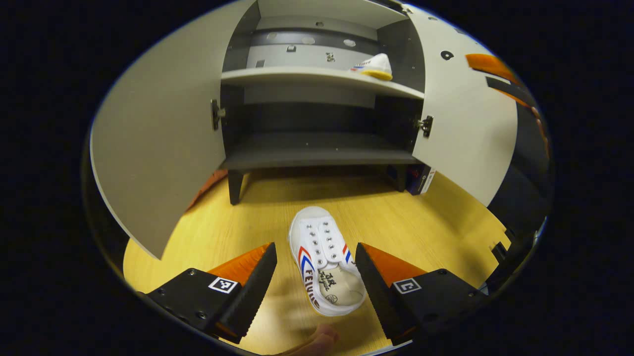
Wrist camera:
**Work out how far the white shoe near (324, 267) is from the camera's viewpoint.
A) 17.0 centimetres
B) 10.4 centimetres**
A

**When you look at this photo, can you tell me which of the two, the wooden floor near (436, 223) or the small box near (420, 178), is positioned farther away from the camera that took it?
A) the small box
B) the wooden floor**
A

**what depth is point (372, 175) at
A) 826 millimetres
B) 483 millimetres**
B

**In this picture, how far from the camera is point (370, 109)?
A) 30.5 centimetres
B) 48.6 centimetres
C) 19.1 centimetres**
B

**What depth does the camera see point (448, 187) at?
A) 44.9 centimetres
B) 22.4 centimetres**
A

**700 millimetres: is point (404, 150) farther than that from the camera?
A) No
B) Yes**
A

